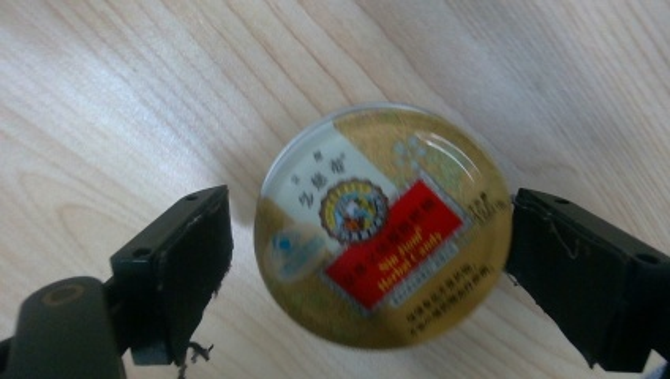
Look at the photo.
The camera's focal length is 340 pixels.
Question: Can you tell me whether the red label or the round tin at pixel column 383, row 228 is smaller in real life?
Answer: red label

Question: To move the round tin at pixel column 383, row 228 onto the spot where the red label at pixel column 378, row 262 is, which way and how far in camera left/right, up/down and forward/back? (Unit: cm) Round it. Positive means right and up and forward.
Answer: (0, -1, 0)

